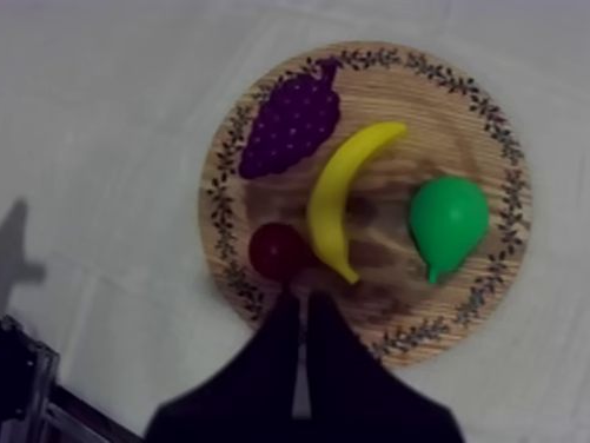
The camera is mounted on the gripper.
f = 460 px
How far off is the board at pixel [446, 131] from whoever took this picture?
15.8in
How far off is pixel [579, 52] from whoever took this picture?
15.4in
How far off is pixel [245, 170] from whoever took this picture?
16.2in
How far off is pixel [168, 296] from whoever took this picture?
17.1in
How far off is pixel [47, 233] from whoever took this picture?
18.5in
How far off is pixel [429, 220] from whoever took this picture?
13.9in
